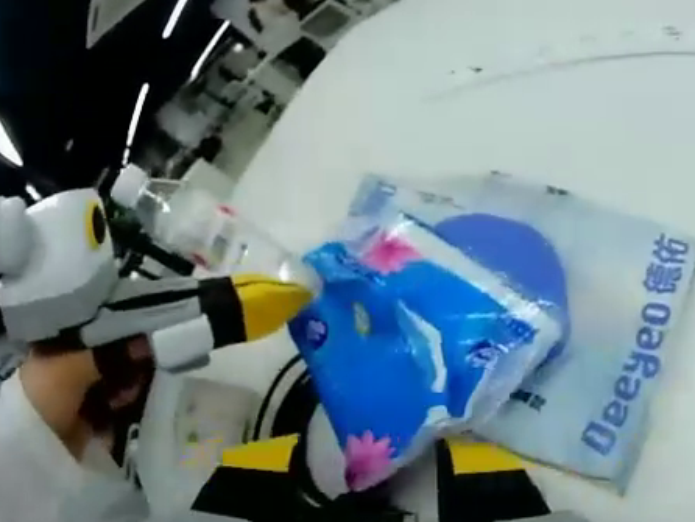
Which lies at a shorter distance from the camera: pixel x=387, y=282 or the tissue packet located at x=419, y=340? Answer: the tissue packet located at x=419, y=340
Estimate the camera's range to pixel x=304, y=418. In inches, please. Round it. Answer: about 8 in
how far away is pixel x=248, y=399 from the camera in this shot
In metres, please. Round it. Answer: about 0.24 m
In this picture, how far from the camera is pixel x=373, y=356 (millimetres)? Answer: about 146 mm
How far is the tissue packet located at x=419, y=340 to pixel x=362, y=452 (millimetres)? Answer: about 57 mm
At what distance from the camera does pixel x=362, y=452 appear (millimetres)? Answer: about 127 mm
